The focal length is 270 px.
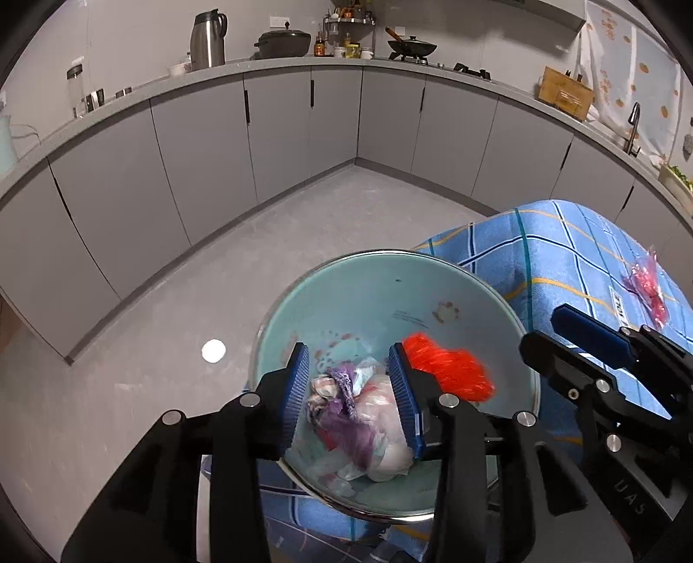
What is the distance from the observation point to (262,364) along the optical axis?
0.171 metres

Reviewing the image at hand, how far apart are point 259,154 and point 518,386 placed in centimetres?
124.4

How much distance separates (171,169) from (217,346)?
0.659 meters

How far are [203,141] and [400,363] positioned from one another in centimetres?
106.3

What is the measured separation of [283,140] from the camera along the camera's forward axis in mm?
1138

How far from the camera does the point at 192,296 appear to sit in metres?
0.945

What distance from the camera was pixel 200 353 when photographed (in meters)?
0.792

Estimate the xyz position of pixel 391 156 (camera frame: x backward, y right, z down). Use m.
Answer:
(-1.561, 0.281, -0.821)

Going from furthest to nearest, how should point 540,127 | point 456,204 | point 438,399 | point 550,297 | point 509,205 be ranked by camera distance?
point 456,204 > point 509,205 > point 540,127 > point 550,297 > point 438,399

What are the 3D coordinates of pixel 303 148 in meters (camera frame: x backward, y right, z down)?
(-1.274, -0.231, -0.722)

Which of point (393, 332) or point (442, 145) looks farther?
point (442, 145)

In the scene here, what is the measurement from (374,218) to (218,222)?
0.766 meters

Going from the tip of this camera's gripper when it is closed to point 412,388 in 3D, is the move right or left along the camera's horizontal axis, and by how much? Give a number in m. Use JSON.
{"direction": "right", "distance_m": 0.023}

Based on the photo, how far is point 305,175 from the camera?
4.633 feet

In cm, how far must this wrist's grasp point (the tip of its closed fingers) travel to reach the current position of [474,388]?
14.3

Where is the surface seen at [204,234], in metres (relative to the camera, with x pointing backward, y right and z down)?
(-1.052, -0.632, -0.220)

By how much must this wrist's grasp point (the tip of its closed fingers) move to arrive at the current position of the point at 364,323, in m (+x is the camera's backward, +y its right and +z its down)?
(-0.180, 0.020, 0.010)

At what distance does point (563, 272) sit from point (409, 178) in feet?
5.039

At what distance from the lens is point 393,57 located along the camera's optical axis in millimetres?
1234

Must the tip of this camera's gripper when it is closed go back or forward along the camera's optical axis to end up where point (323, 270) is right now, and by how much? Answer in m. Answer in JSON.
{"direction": "forward", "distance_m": 0.096}

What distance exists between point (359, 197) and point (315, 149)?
1.240 ft

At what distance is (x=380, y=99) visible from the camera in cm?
133.1

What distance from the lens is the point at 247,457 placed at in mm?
53

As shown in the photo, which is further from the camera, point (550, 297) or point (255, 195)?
point (255, 195)

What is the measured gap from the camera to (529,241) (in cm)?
26.3

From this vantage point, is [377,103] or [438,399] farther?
[377,103]

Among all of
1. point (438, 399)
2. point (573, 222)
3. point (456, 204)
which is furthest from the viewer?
point (456, 204)
